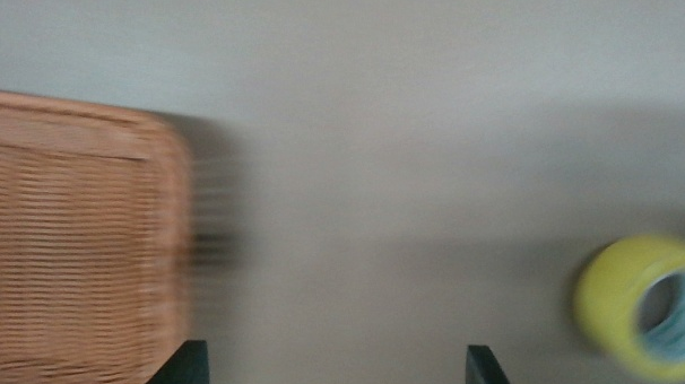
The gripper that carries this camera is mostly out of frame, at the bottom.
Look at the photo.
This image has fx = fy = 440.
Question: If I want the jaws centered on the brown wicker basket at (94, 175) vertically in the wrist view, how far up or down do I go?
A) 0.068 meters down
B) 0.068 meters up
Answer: B

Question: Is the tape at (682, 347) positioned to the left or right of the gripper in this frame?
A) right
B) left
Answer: A

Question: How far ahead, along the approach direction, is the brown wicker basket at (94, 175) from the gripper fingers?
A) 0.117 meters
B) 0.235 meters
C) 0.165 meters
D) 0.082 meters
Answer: C

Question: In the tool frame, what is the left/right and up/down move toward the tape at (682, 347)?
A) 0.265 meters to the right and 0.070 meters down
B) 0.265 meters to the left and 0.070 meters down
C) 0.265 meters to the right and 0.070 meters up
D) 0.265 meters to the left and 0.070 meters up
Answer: A

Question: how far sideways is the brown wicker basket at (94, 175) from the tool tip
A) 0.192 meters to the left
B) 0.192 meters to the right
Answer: A

